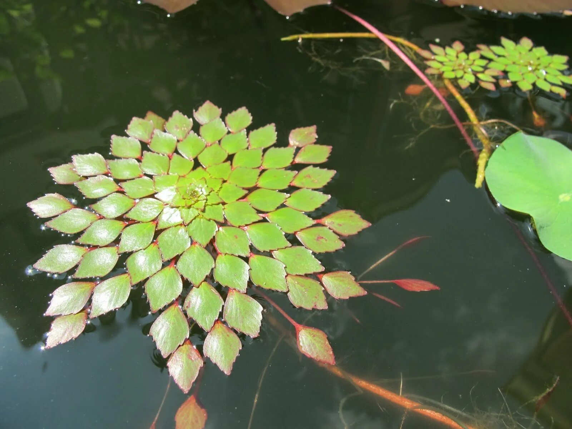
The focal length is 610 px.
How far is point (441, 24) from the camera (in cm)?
36.8
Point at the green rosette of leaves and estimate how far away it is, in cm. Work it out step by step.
Location: (197, 234)
Edge pixels: (35, 264), (366, 222)
Size in pixels = √((366 − 35)² + (264 − 222)²) = 334 px
Actual size ≈ 14.3 cm
Distance = focal length × actual size / size in pixels = 610 × 14.3 / 334 = 26.1 cm
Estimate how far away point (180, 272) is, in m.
0.248
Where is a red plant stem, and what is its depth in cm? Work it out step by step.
Location: (417, 73)
Edge pixels: (336, 5), (478, 157)
Size in pixels = √((478 − 336)² + (157 − 5)²) = 208 px
Actual size ≈ 11.6 cm
Distance = focal length × actual size / size in pixels = 610 × 11.6 / 208 = 34.0 cm
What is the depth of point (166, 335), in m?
0.234
